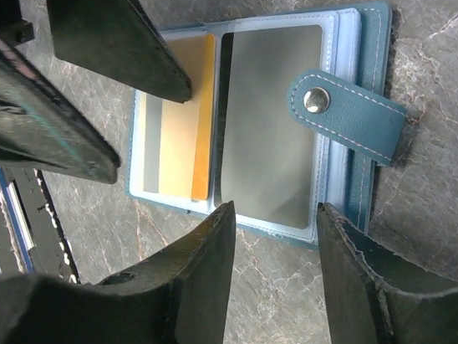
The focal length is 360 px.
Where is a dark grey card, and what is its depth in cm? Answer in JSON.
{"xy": [267, 143], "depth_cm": 16.0}
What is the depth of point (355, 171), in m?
0.143
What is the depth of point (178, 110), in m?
0.193
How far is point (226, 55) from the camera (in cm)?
17.4
